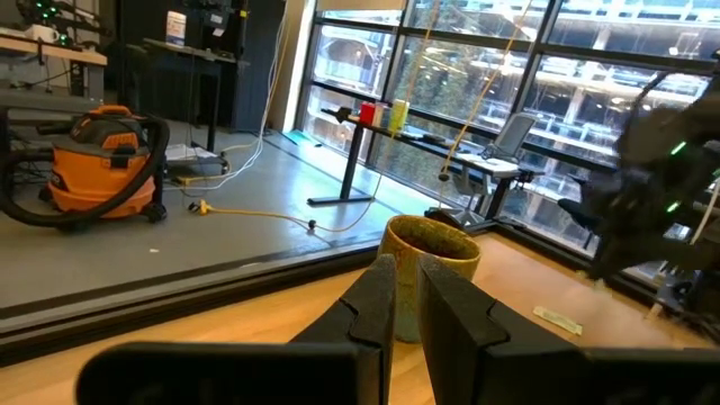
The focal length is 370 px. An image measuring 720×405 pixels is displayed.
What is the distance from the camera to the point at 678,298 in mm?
589

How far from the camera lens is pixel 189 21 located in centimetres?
286.9

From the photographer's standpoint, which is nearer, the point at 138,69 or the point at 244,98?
the point at 138,69

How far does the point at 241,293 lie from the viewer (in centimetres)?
39.0

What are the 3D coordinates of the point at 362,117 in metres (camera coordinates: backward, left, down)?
(-2.785, 0.004, -0.678)

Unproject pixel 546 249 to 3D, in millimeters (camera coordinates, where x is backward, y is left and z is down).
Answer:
(-752, -380, 89)

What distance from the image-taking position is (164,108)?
11.086 ft

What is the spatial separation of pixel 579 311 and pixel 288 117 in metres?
5.211

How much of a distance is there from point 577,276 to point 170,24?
3041mm

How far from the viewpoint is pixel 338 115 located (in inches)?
116.92

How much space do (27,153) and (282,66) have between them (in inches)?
141.93

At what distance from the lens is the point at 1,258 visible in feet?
5.443

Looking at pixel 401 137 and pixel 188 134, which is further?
pixel 188 134

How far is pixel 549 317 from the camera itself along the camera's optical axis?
51.2cm

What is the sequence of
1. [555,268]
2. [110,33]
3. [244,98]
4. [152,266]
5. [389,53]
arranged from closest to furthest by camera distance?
1. [555,268]
2. [152,266]
3. [110,33]
4. [389,53]
5. [244,98]

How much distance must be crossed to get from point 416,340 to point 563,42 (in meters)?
3.520

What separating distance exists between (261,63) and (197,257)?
3.240 meters

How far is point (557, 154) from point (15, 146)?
3.918m

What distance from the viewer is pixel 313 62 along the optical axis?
5062mm

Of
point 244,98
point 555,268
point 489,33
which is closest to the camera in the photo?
point 555,268

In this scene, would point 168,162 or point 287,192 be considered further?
point 287,192

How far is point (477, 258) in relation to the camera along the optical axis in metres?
0.350

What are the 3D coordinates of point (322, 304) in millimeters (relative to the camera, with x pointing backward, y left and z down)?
(-415, 47, 112)
